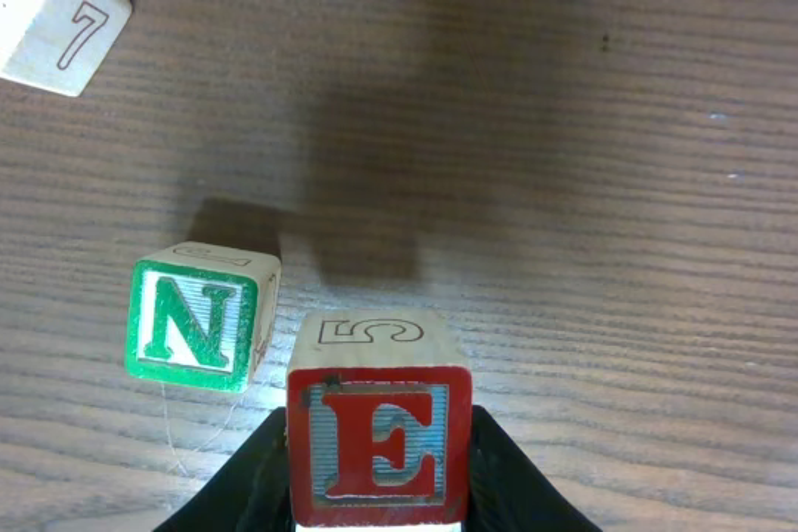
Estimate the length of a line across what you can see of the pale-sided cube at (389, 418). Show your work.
Real size ≈ 3.0 cm
Edges: (287, 418), (470, 418)
Size in pixels = 470 - 287 = 183 px
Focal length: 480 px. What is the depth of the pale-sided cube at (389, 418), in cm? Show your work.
Depth = focal length * real size / size in pixels = 480 * 3.0 / 183 = 7.9 cm
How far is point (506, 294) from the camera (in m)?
0.142
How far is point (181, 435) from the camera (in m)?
0.149
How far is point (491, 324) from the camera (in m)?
0.143
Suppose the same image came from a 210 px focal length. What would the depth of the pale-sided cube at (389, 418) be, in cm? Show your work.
Depth = focal length * real size / size in pixels = 210 * 3.0 / 183 = 3.4 cm
